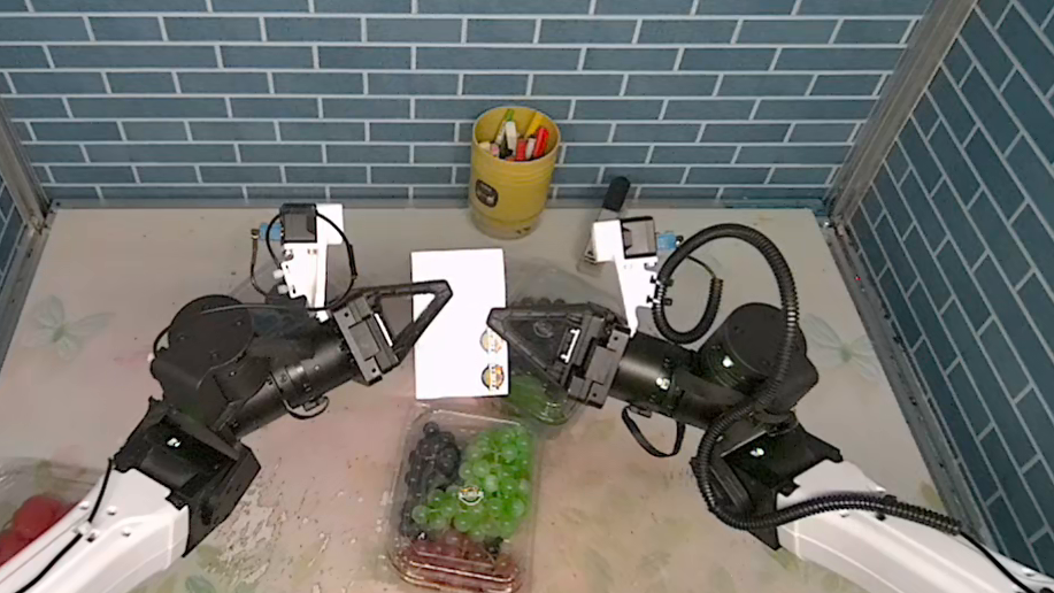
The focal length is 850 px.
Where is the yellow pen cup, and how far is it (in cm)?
(513, 160), 109.4 cm
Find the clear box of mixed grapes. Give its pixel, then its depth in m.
(467, 483), 0.872 m
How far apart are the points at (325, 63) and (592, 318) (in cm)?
59.2
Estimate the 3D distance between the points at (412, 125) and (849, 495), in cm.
75.8
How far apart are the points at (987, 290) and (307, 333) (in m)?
0.81
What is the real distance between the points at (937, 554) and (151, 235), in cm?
99.8
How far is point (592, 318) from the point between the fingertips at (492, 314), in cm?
8.0
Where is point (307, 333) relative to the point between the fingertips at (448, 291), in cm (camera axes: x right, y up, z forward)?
-10.8, -3.1, -4.5
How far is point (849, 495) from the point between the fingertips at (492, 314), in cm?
28.1
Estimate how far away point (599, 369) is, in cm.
62.6
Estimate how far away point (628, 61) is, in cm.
109.1
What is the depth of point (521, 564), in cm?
86.7
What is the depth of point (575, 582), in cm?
89.2
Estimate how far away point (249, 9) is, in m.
1.03
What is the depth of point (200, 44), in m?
1.07
